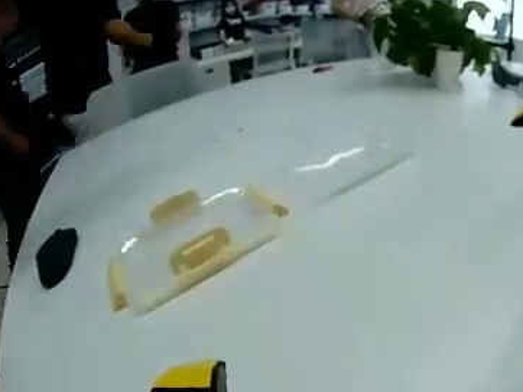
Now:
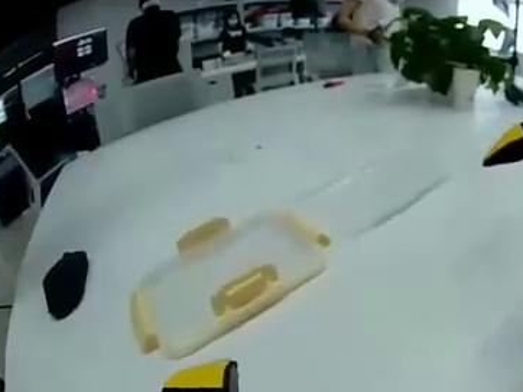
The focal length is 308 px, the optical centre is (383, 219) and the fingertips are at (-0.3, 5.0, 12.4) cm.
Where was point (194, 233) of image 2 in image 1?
[165, 205]
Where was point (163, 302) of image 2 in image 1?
[133, 266]
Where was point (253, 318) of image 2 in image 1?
[209, 278]
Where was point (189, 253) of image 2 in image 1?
[161, 224]
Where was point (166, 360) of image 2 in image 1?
[134, 317]
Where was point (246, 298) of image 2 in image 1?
[200, 259]
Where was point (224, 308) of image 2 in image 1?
[180, 268]
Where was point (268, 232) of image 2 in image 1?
[228, 202]
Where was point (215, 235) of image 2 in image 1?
[185, 207]
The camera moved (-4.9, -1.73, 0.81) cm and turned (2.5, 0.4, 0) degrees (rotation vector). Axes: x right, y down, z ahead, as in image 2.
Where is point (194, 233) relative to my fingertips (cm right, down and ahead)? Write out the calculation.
Match in image 1: (165, 205)
Lens distortion: too large to triangulate
Depth ~ 25.2 cm
Right of the camera ~ -17.9 cm
Down from the camera ~ 1.3 cm
Offset = (right, down, depth) - fingertips = (-17.9, 1.3, 25.2) - (-0.3, 5.0, 12.4) = (-17.6, -3.7, 12.8) cm
Between the fingers? no
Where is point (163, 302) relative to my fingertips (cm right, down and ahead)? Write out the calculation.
Match in image 1: (133, 266)
Lens distortion: too large to triangulate
Depth ~ 21.8 cm
Right of the camera ~ -19.9 cm
Down from the camera ~ 7.5 cm
Offset = (right, down, depth) - fingertips = (-19.9, 7.5, 21.8) - (-0.3, 5.0, 12.4) = (-19.6, 2.5, 9.4) cm
Between the fingers? no
